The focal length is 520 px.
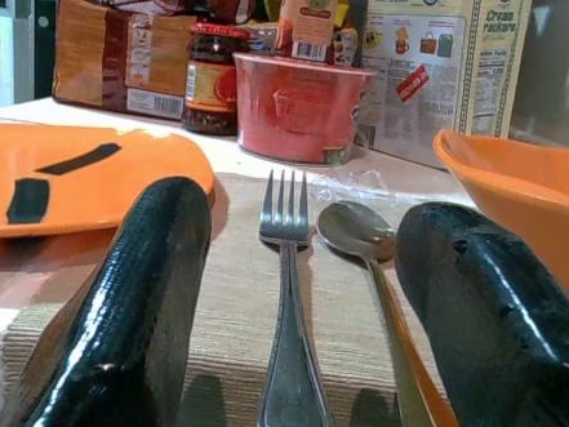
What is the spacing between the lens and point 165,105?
0.581 meters

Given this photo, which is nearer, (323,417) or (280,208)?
(323,417)

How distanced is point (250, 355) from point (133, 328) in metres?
0.115

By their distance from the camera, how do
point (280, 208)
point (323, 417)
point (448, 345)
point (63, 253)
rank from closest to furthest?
point (448, 345) → point (323, 417) → point (63, 253) → point (280, 208)

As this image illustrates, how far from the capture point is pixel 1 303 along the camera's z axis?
0.177 meters

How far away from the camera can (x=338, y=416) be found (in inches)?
6.51

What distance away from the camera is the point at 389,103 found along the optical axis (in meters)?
0.540

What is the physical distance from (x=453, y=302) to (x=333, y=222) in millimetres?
197

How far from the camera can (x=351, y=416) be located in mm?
166

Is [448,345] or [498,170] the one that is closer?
[448,345]

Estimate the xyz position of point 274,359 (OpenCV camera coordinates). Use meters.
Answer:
(-0.003, 0.046, 0.169)

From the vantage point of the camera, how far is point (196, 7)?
556 mm

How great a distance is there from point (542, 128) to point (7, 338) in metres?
0.569

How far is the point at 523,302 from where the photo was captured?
0.220 ft

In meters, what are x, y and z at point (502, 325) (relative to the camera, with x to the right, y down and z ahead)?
(0.028, 0.014, 0.068)

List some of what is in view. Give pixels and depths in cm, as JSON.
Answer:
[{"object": "fork", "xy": [288, 308], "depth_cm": 19.7}]

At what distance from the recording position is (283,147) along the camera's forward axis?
45.0cm
